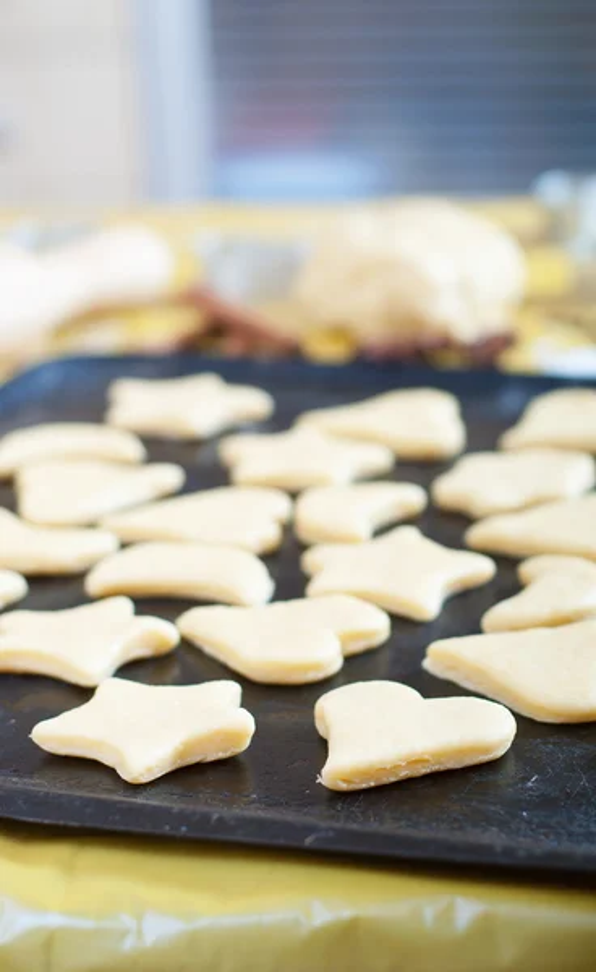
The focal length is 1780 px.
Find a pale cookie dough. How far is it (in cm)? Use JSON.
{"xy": [151, 728], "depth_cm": 56.3}
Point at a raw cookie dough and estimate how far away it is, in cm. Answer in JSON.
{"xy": [410, 276], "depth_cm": 88.7}
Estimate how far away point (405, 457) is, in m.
0.77
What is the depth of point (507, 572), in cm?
66.7
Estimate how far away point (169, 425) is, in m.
0.79
